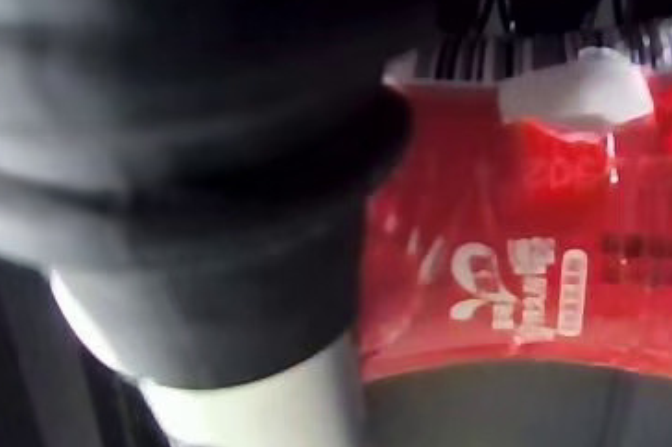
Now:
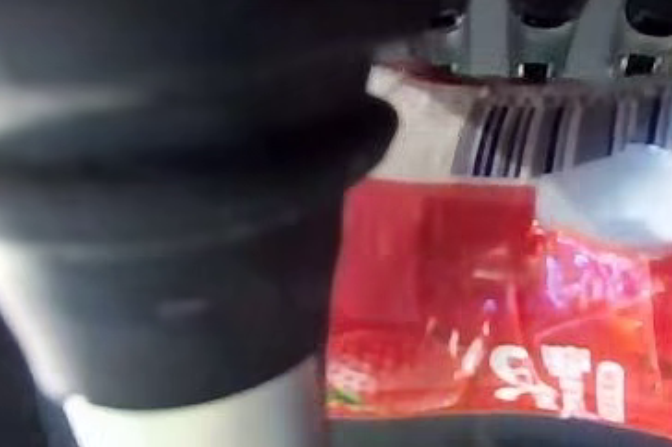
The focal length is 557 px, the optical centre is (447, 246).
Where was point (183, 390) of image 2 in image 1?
on the gripper
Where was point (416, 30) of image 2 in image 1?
on the gripper
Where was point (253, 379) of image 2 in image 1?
on the gripper
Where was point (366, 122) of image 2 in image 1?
on the gripper
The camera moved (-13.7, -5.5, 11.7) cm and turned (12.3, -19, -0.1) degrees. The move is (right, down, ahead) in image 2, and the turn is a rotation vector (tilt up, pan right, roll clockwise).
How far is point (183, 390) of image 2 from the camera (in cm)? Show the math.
Same point in image 1: it moves with the camera, so can't triangulate
Estimated depth: about 6.3 cm
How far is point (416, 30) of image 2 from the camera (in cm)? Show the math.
Same point in image 1: it moves with the camera, so can't triangulate
Estimated depth: about 6.4 cm
